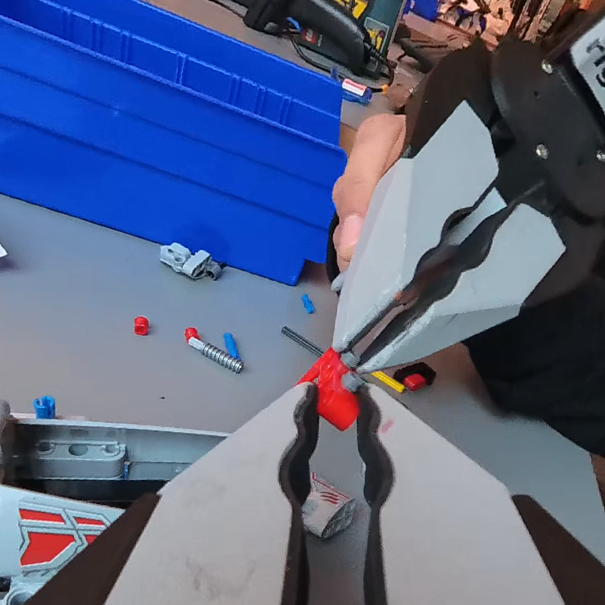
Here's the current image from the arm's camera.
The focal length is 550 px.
3D dist the blue bin located at column 81, row 107 to the small grey pin located at column 350, row 364	0.278 m.
deeper of the small grey pin located at column 350, row 364 and the grey table located at column 53, row 326	The grey table.
depth at the blue bin located at column 81, row 107	0.363 m.
